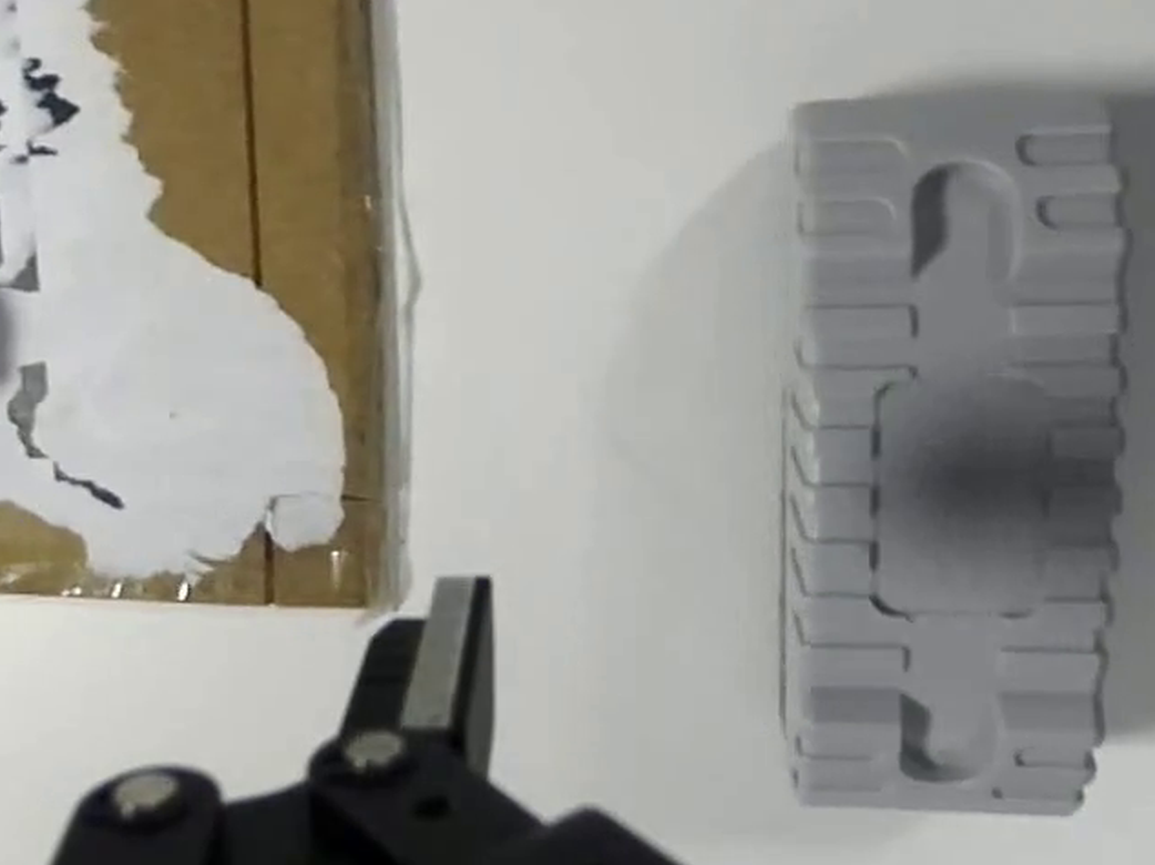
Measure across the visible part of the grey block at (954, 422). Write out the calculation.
Physical span ≈ 12.9 cm
Endpoints: (943, 810), (964, 96)
Apparent span = √((964 − 943)² + (810 − 96)²) = 714 px
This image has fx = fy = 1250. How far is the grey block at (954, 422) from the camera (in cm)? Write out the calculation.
Distance = focal length × physical span ÷ apparent span = 1250 × 12.9 ÷ 714 = 22.6 cm
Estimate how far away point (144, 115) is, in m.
0.27
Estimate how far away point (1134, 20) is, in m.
0.25
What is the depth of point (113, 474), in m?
0.28
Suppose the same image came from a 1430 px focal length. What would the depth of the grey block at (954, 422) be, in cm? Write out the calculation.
Distance = focal length × physical span ÷ apparent span = 1430 × 12.9 ÷ 714 = 25.8 cm
